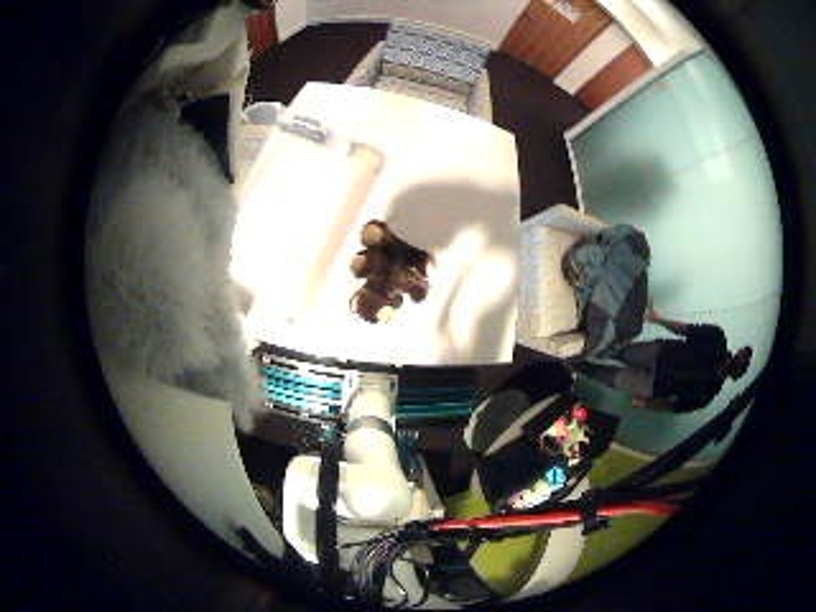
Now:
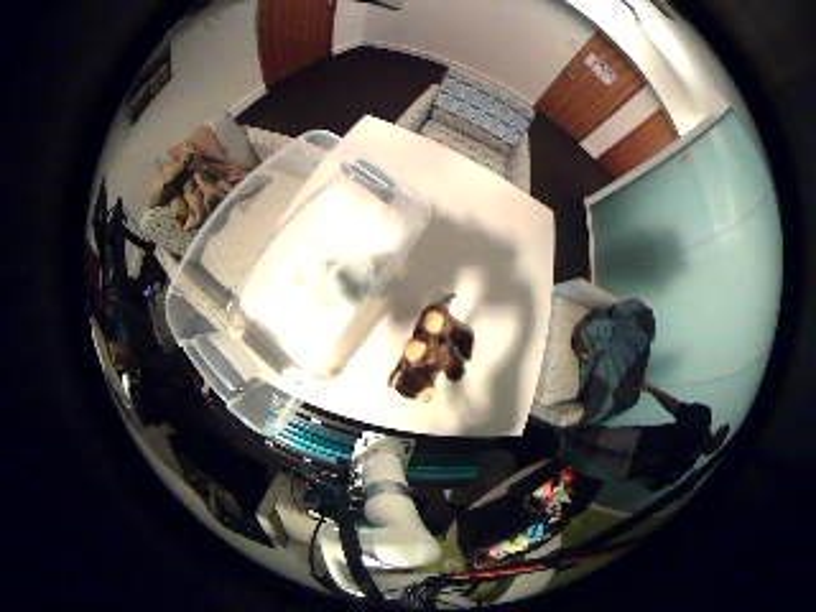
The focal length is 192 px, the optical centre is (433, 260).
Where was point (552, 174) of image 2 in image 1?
[525, 114]
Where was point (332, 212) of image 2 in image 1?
[284, 170]
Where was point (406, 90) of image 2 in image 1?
[359, 55]
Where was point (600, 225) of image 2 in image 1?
[582, 157]
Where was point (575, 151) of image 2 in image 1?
[550, 90]
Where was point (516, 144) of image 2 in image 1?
[474, 81]
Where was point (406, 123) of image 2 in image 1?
[355, 81]
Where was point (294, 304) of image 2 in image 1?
[262, 257]
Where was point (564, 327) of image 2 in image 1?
[551, 256]
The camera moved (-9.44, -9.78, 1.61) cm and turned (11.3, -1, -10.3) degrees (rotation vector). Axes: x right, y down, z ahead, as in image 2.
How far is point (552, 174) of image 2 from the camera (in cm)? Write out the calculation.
Match in image 1: (525, 114)
Lens distortion: too large to triangulate
Depth ≈ 229.6 cm
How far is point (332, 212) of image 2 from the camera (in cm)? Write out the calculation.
Match in image 1: (284, 170)
Lens distortion: too large to triangulate
Depth ≈ 40.6 cm
